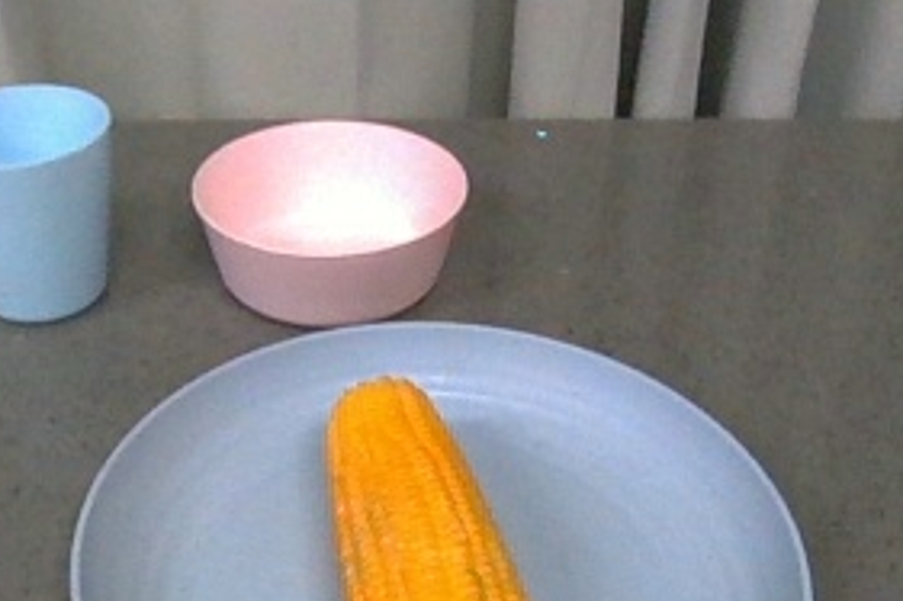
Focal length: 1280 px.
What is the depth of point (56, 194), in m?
0.504
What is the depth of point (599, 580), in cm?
40.7
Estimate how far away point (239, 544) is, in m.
0.421
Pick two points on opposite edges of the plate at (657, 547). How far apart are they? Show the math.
Actual size: about 21.4 cm
Opposite edges: (72, 596), (811, 596)
Size in the image = 811 - 72 = 739 px
